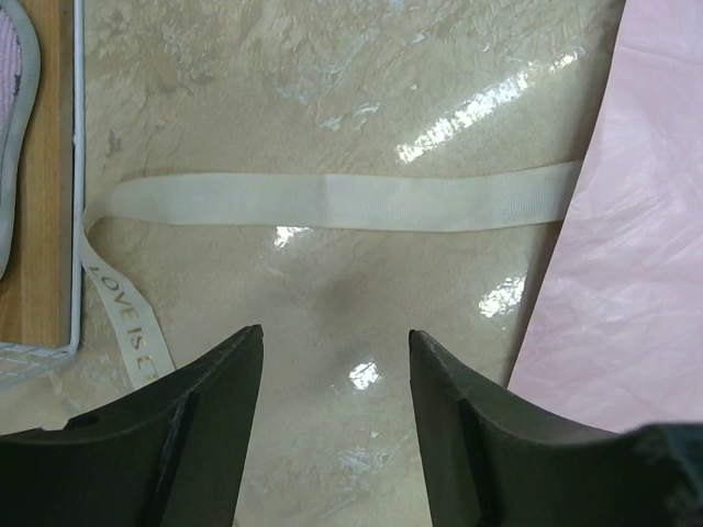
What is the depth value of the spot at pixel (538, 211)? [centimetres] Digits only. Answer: 19.7
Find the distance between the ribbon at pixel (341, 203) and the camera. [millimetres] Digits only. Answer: 204
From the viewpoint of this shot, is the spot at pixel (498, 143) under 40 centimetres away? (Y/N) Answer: Y.
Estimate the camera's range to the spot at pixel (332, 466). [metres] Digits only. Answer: 0.225
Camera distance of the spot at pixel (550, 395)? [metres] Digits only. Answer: 0.207
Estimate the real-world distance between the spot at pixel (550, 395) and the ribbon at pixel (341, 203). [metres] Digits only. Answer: 0.138
